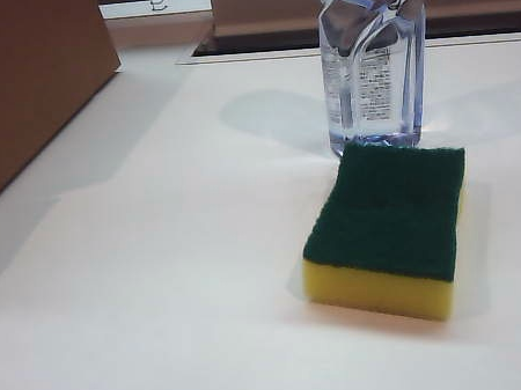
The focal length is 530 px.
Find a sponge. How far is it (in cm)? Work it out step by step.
Position in the image: (381, 248)
Opposite edges: (317, 222), (454, 235)
Size in the image = √((454 − 317)² + (235 − 222)²) = 138 px
Actual size ≈ 6.6 cm
Distance from the camera = focal length × actual size / size in the image = 530 × 6.6 / 138 = 25.3 cm
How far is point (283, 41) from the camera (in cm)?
54.3
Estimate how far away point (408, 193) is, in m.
0.277
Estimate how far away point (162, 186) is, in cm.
36.2
